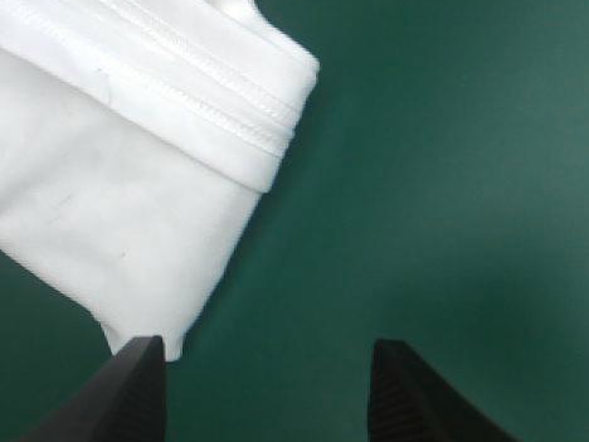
the spot at (147, 398) depth (from camera): 10 cm
the spot at (92, 408) depth (from camera): 9 cm
the spot at (443, 389) depth (from camera): 10 cm
the spot at (126, 369) depth (from camera): 10 cm
the spot at (203, 375) depth (from camera): 24 cm
true distance the spot at (92, 408) to the spot at (203, 375): 15 cm
measured distance the spot at (443, 389) to the spot at (126, 369): 5 cm
